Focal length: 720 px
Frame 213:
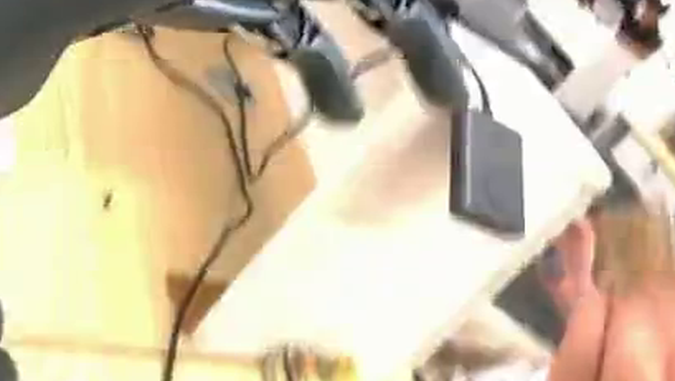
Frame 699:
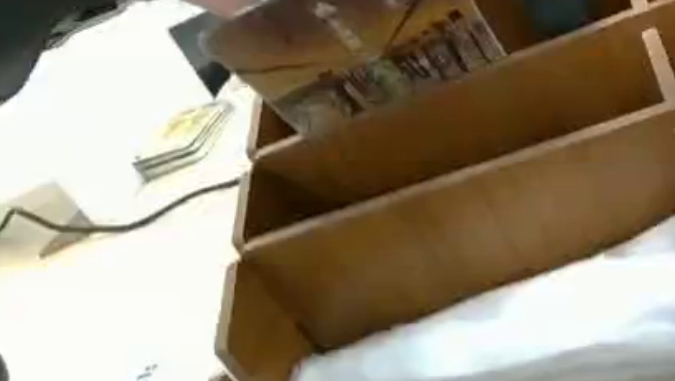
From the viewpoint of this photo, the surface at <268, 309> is 165 millimetres away.
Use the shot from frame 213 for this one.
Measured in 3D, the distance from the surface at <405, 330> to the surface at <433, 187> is 142 millimetres.
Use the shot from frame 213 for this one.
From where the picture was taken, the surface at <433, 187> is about 436 millimetres away.
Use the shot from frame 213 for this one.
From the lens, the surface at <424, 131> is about 401 millimetres away.
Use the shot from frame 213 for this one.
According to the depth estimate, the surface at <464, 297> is 523 millimetres from the camera.
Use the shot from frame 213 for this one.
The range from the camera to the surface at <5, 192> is 493 millimetres.
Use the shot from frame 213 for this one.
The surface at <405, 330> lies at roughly 533 millimetres from the camera.
